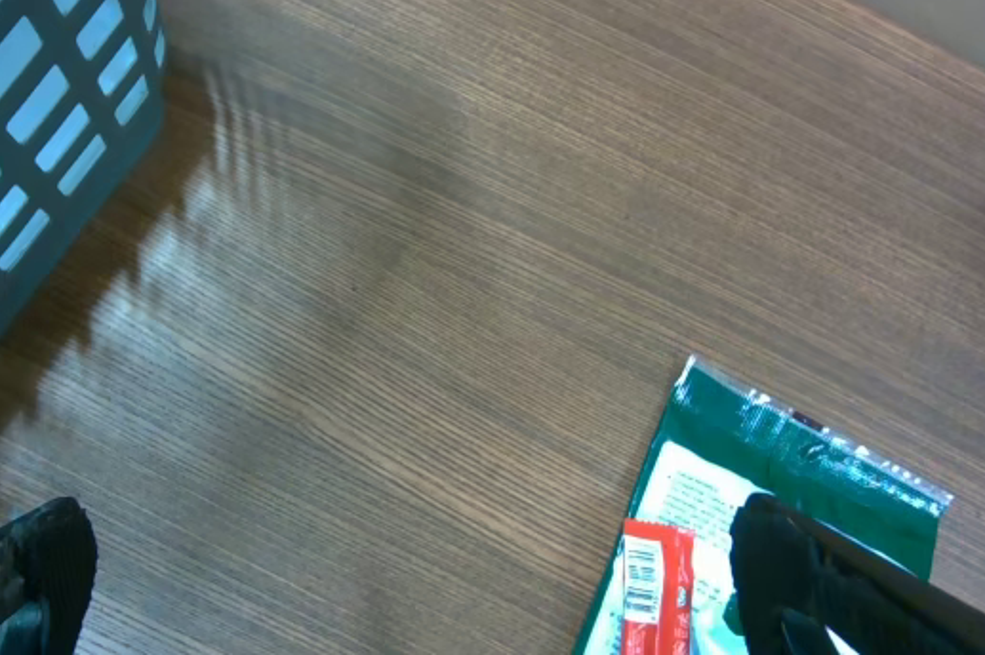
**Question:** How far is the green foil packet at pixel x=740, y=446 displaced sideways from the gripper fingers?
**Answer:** 6.1 in right

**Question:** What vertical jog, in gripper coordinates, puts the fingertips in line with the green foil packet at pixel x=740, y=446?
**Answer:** 4.5 in down

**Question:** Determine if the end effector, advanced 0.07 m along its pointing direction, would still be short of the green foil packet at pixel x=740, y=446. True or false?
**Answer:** true

